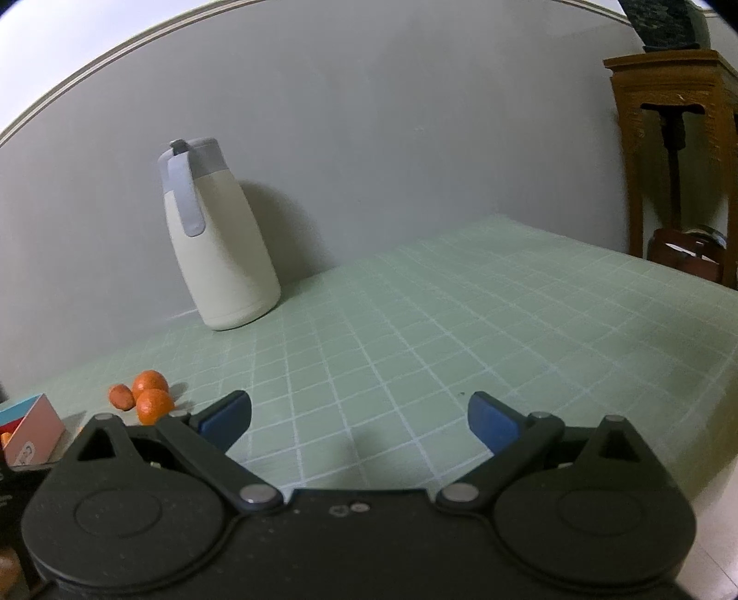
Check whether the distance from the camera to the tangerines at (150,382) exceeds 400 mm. no
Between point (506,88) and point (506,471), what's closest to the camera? point (506,471)
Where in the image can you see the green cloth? (461,323)
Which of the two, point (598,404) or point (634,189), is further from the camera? point (634,189)
